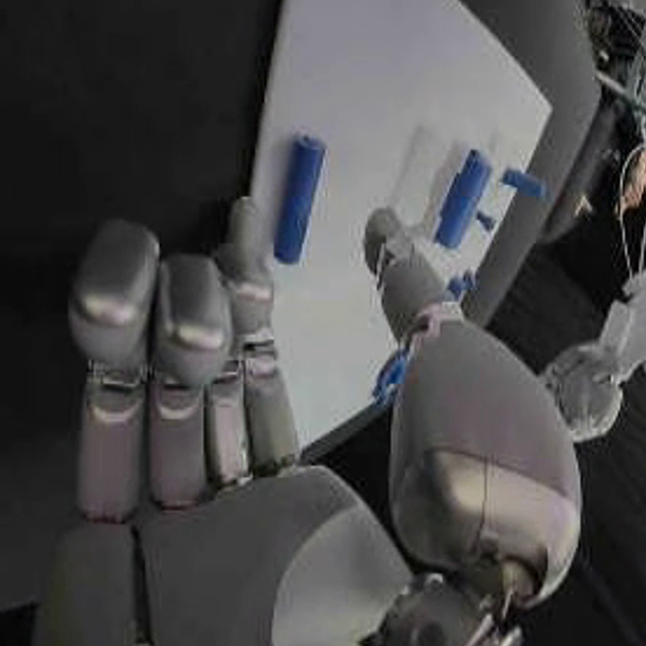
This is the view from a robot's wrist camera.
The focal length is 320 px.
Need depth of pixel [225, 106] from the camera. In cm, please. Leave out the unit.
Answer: 10.8
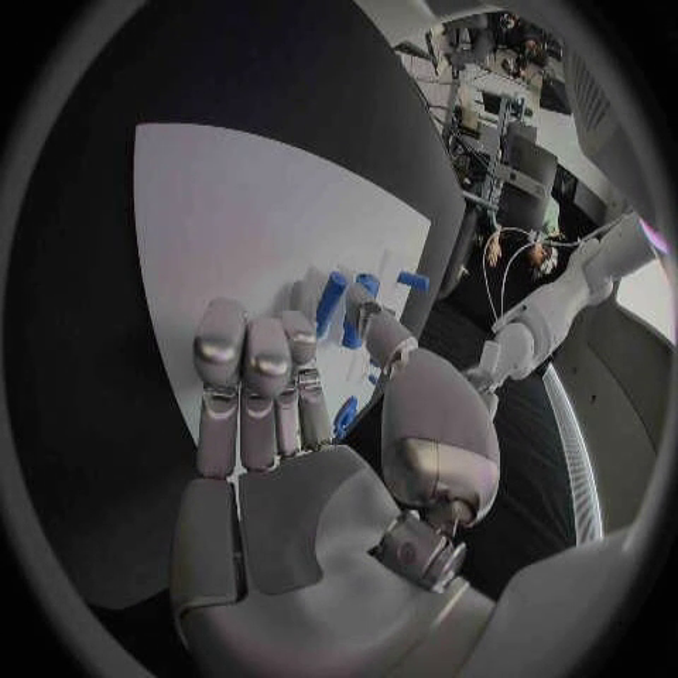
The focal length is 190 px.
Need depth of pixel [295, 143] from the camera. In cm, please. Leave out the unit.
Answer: 9.2
